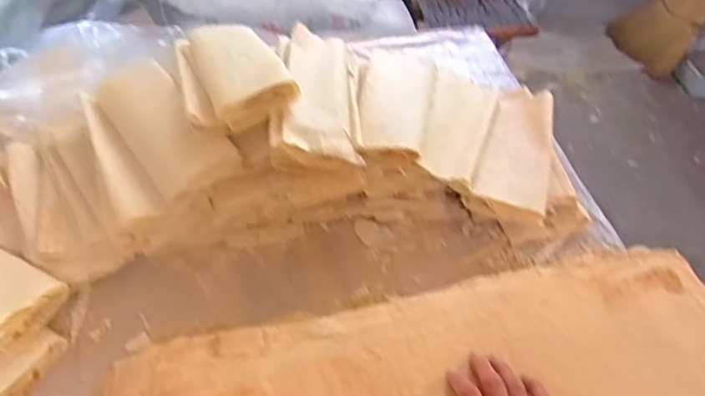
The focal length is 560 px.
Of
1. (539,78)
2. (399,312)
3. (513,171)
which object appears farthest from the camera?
(539,78)

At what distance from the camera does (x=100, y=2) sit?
1662 millimetres

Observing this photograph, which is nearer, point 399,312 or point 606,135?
point 399,312

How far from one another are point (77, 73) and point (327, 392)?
0.64 m

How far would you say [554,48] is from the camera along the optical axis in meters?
2.02

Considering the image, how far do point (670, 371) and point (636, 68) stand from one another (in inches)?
66.12

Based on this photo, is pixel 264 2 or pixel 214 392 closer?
pixel 214 392

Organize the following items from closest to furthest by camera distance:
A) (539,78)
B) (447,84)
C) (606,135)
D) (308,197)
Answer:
(308,197), (447,84), (606,135), (539,78)

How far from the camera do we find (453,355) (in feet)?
2.06

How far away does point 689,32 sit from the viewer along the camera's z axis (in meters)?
1.99

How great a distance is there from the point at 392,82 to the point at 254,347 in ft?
1.50

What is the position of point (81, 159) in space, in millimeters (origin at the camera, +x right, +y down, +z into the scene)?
(-389, -55, 798)

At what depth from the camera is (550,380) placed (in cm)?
60.6

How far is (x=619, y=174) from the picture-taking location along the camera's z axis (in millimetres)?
1671

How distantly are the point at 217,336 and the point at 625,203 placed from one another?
1365mm

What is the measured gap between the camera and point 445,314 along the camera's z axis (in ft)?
2.19

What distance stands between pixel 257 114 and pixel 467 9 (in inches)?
48.11

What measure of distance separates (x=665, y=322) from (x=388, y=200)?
0.38 m

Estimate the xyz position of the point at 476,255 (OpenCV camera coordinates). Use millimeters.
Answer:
(176, 81, 789)

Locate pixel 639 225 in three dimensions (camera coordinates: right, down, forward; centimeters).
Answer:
(80.9, 7.9, 156.7)

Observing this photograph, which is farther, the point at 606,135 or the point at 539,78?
the point at 539,78

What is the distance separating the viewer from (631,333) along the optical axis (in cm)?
64.9

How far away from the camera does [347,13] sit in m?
1.89
